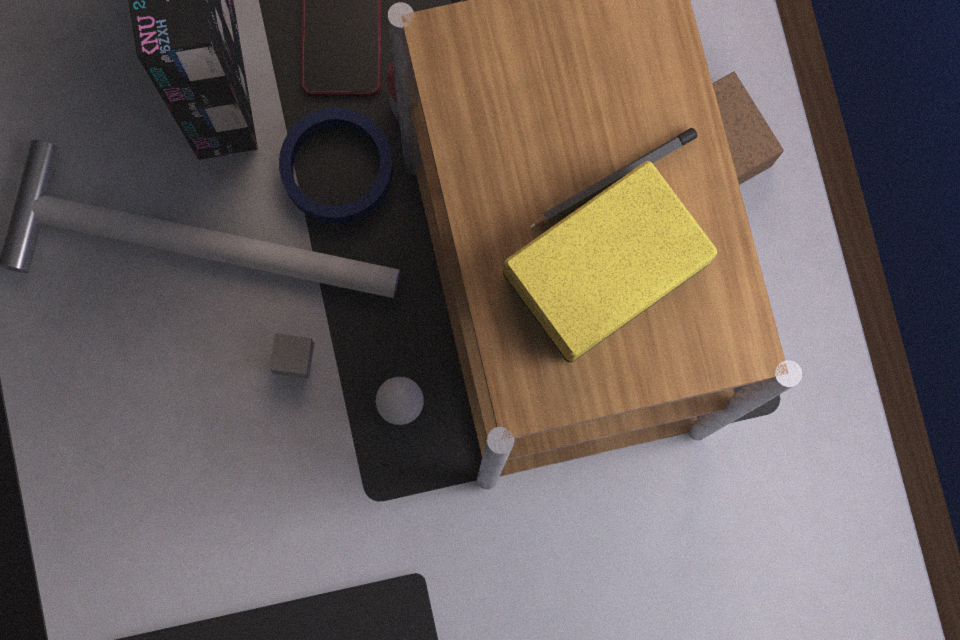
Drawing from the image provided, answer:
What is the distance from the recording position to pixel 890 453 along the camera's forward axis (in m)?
1.395

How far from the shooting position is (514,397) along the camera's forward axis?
1.014 m

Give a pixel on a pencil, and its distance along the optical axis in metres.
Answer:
(615, 177), 1.030 metres

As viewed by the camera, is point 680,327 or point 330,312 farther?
point 330,312

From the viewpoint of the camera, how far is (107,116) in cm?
143.0

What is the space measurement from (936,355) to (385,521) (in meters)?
0.819

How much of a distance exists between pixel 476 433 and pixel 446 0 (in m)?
0.382

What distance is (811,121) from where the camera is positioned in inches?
81.61

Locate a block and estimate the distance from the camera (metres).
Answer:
(292, 356), 1.369 metres

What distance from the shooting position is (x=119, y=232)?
1390 mm

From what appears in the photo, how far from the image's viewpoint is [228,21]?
1.345m

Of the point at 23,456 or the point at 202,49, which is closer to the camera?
the point at 202,49

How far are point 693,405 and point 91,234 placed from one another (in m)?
0.540

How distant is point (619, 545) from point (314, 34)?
1.677 ft

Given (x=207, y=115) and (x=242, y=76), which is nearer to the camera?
(x=207, y=115)

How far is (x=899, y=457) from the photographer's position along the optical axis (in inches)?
79.04

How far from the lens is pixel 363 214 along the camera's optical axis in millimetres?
1411

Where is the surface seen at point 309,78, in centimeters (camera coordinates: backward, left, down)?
(-142.9, 14.8, -20.9)

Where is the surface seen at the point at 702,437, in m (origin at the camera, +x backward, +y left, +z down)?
(-1.365, -0.184, 0.097)
